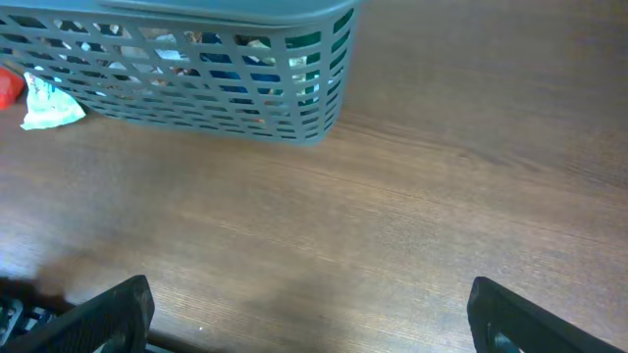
- What is the full left/right, up/down, forward/back move of the jaws toward the basket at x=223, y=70? Reply in plain English.
- To get to the basket: 0.075 m left, 0.041 m up and 0.205 m forward.
